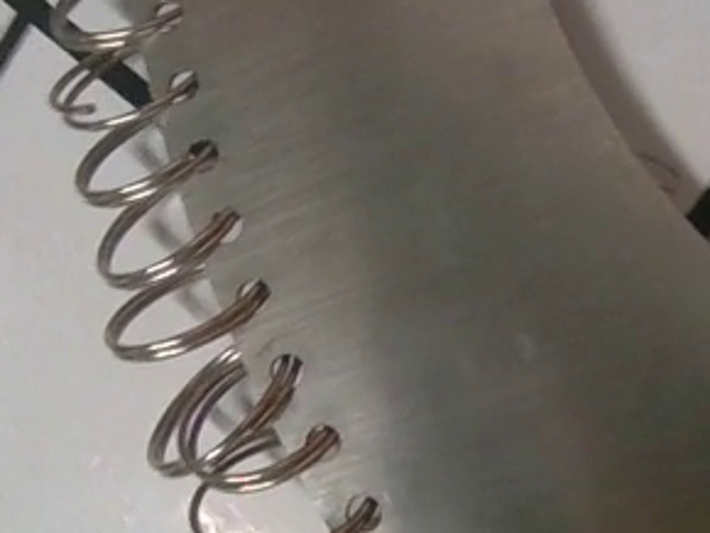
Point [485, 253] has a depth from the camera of 4.5 inches.
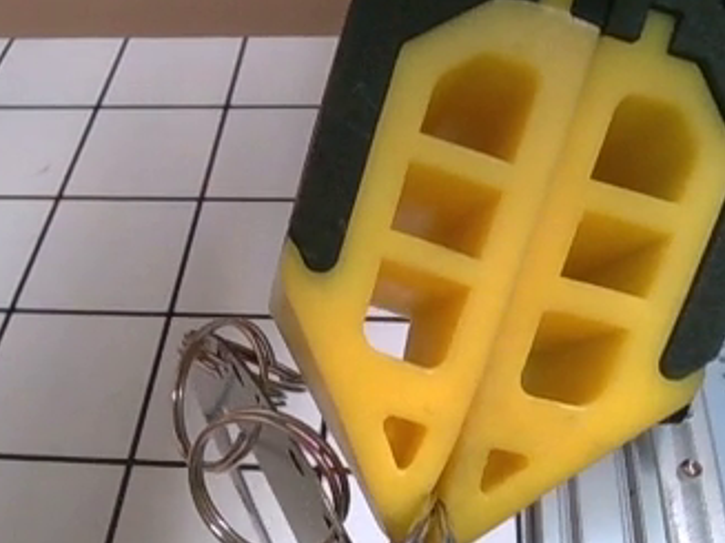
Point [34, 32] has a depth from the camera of 31.3 inches.
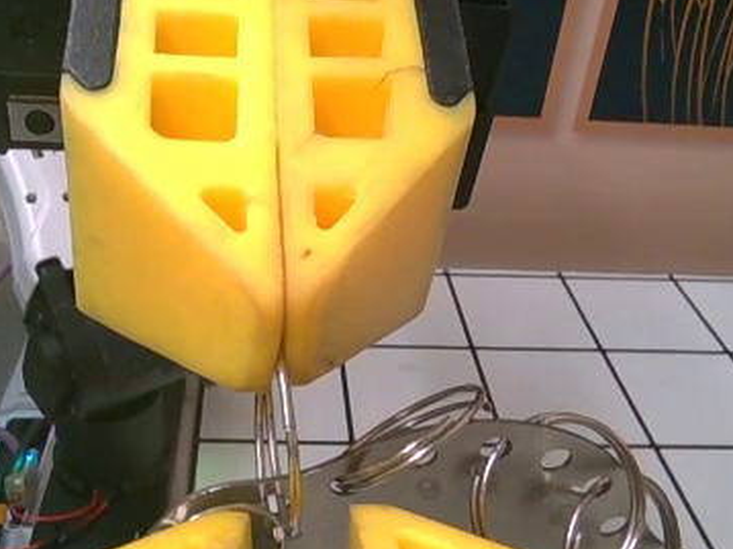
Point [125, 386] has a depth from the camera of 15.3 inches.
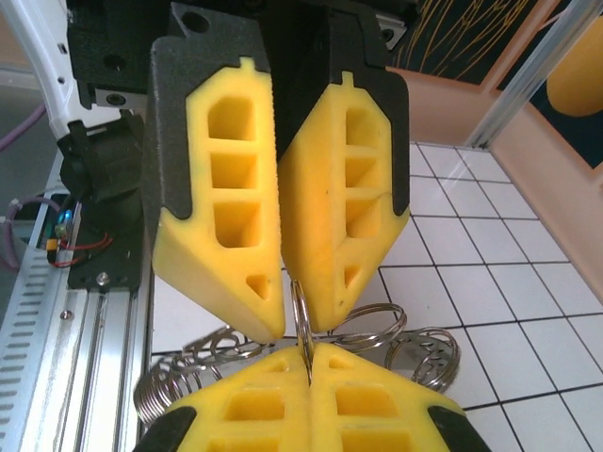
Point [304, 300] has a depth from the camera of 4.1 inches.
